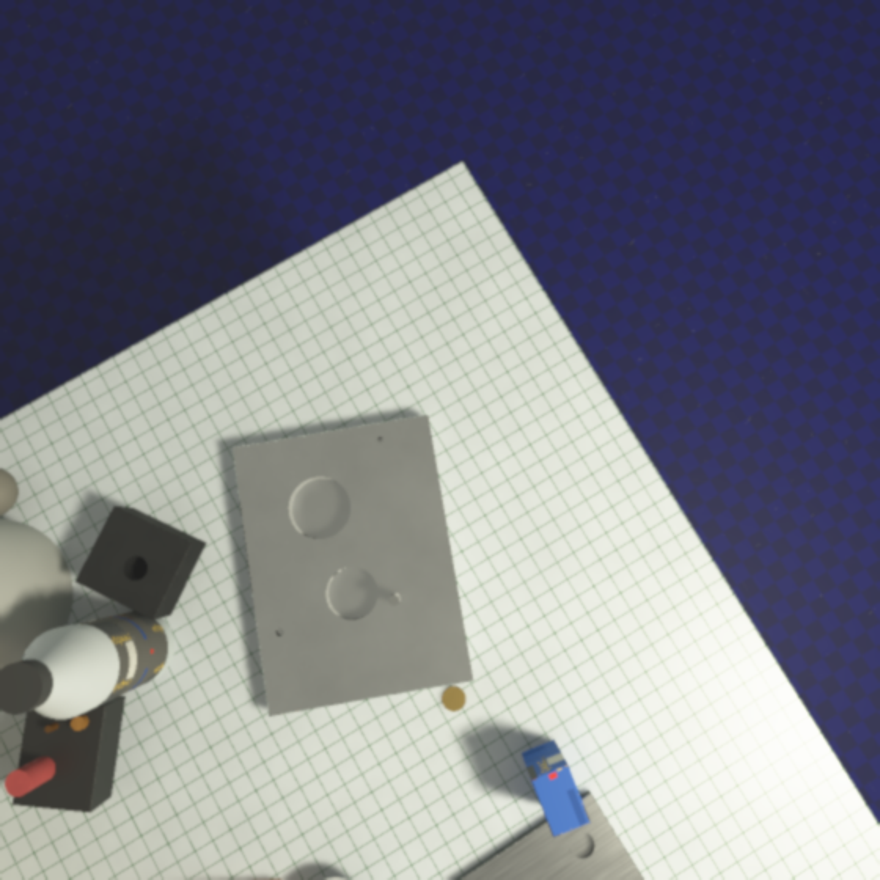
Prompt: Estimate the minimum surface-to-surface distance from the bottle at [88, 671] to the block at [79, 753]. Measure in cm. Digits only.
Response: 1.1

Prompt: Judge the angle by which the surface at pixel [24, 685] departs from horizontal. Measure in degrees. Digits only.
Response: 0

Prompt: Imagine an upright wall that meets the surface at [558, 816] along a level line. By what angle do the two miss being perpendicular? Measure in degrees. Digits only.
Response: 0

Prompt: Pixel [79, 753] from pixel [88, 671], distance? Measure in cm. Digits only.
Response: 13.8

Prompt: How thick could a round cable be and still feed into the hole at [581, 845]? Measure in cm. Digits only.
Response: 2.1

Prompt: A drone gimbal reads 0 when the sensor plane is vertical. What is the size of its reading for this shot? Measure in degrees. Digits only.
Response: 82

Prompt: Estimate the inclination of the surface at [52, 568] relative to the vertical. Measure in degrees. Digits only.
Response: 1

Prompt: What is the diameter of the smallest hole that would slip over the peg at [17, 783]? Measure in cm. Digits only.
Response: 1.8

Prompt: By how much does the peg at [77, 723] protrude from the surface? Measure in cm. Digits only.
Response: 0.6

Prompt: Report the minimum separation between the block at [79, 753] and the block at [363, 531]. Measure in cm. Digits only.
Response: 11.9

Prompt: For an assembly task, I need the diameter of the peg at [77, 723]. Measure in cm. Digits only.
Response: 1.1

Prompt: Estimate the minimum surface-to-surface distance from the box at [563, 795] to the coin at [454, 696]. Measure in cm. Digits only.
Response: 5.9

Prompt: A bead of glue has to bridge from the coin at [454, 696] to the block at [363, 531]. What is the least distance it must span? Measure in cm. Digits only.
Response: 0.5

